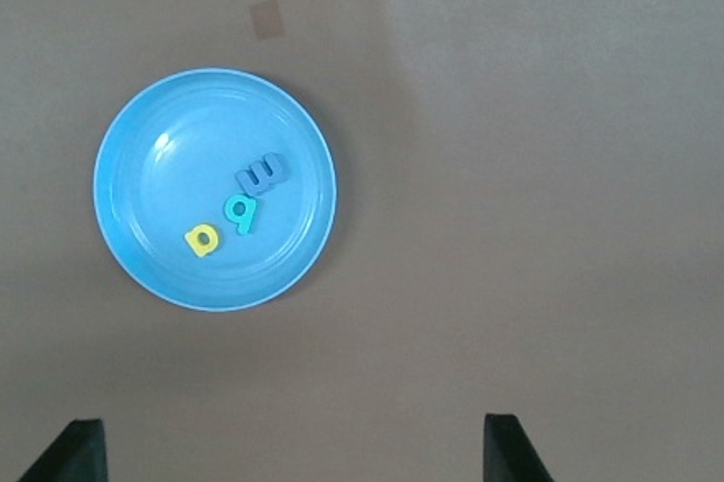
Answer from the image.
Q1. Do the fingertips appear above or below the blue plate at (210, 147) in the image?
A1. below

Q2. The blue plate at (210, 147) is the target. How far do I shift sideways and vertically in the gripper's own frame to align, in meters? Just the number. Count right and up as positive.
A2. [-0.097, 0.062]

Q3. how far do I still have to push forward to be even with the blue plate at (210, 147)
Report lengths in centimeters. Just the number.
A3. 37.7

